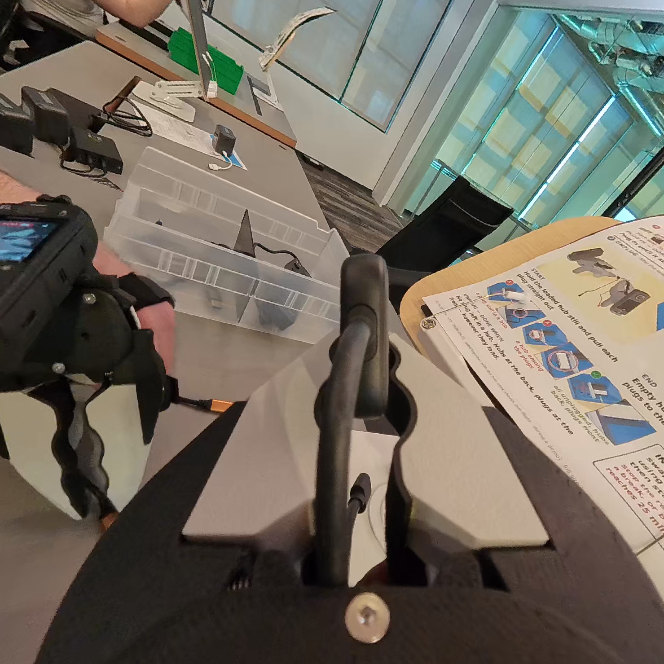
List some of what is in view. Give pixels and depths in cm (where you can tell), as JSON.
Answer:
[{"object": "large printed instruction sheet", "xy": [634, 405], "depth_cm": 21.8}, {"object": "dark grey elongated USB hub", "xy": [366, 335], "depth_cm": 8.8}, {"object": "wide grey table", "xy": [28, 568], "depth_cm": 21.1}, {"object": "rounded light-wood board", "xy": [446, 278], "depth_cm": 35.3}, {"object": "clear plastic compartment tray", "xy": [224, 261]}]

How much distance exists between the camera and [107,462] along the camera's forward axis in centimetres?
22.7

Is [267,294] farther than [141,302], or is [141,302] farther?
[267,294]

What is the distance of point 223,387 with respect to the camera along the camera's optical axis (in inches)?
15.16

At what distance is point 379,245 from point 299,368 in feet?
12.613

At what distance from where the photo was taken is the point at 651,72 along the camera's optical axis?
156.51 inches

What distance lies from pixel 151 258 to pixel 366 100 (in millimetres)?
5367

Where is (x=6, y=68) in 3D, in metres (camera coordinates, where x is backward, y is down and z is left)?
(-1.832, -1.104, 1.378)

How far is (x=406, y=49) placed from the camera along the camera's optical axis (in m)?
4.686

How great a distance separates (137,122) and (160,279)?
0.842 metres

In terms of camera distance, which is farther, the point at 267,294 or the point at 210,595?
the point at 267,294

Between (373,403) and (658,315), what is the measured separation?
0.957ft

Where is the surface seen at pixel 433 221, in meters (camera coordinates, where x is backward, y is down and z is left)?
(-1.183, -0.345, -0.334)

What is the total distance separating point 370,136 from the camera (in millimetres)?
5125

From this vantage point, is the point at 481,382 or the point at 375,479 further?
the point at 375,479

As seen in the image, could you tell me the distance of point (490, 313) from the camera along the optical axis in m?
0.303

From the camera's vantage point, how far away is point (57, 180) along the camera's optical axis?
1.800 feet

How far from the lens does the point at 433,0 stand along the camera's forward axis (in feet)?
14.613
